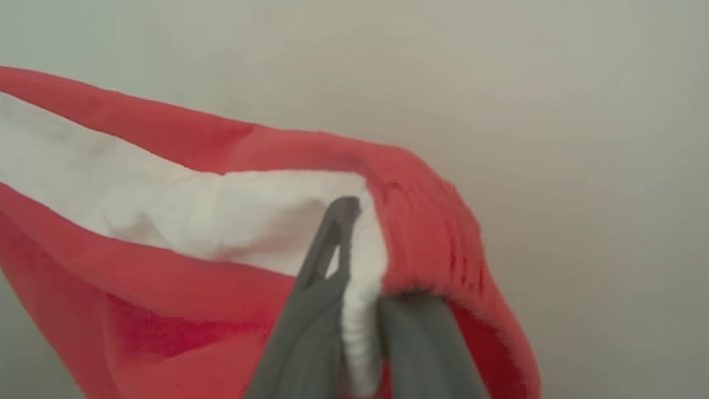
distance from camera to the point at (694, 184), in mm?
approx. 243 millimetres

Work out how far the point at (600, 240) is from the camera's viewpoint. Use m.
approx. 0.290 metres

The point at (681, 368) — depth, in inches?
approx. 11.6 inches

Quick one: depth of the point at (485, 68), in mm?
approx. 284 millimetres

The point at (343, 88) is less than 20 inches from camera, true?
yes

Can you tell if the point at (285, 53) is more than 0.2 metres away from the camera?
yes

